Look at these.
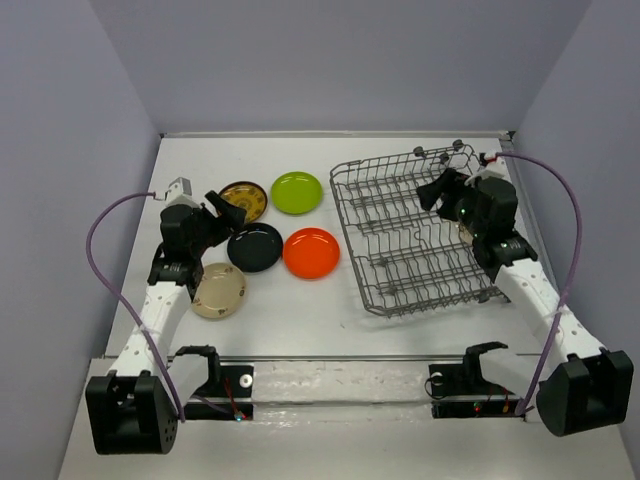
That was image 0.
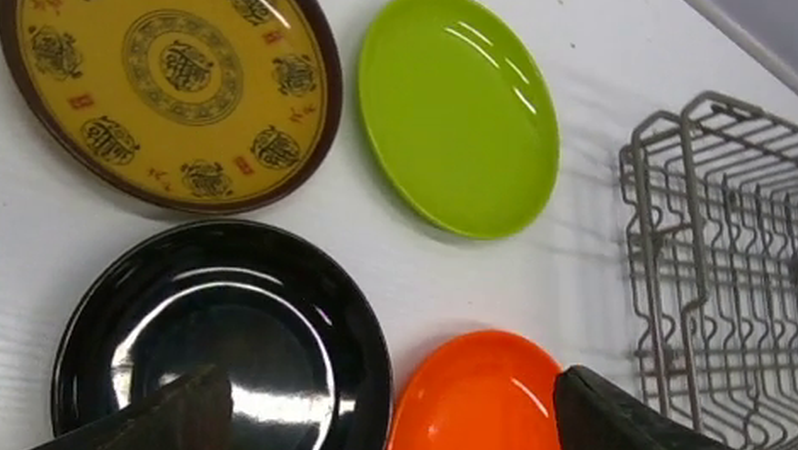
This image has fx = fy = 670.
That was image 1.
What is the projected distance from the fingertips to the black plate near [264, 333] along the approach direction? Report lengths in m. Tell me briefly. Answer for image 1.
Approximately 0.100 m.
